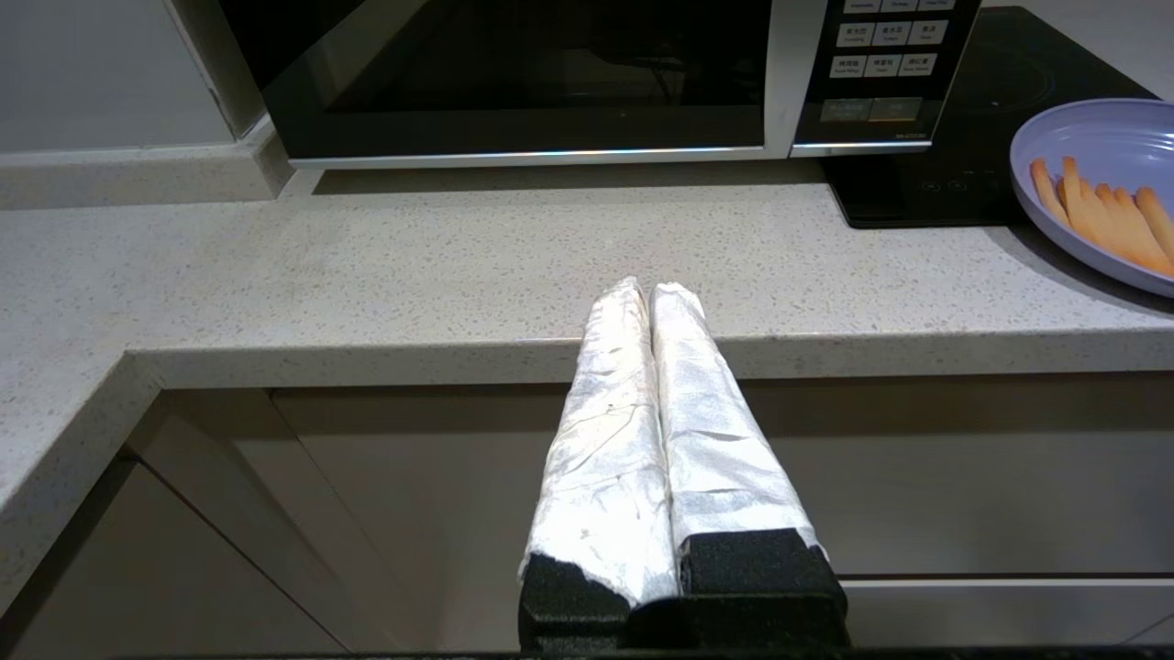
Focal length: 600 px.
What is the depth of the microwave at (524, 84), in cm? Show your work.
Physical size: about 48.9 cm
Endpoints: (258, 84), (950, 84)
Apparent size = 950 - 258 = 692 px
Depth = focal length * physical size / apparent size = 600 * 48.9 / 692 = 42.4 cm
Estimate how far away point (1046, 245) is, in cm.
39.0
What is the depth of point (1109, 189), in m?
0.399
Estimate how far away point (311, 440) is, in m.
0.470
